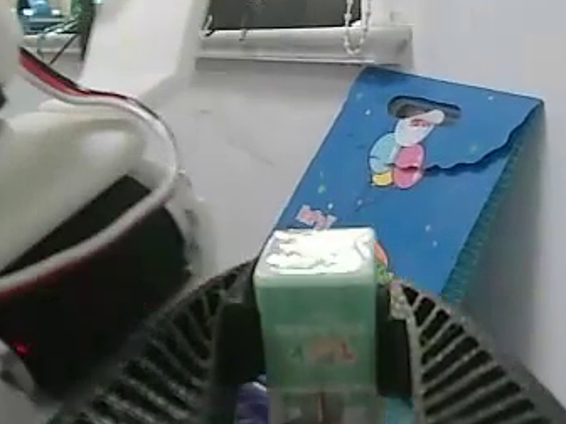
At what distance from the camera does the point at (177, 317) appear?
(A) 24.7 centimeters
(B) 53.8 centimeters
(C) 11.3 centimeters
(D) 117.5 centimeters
C
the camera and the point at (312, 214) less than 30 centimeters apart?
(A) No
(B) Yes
A
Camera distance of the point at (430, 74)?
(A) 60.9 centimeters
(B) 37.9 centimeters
A
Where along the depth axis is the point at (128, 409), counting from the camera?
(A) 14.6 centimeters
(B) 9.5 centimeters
B
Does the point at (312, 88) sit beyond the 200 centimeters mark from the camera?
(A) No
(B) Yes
A
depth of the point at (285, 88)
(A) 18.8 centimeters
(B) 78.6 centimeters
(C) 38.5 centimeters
B
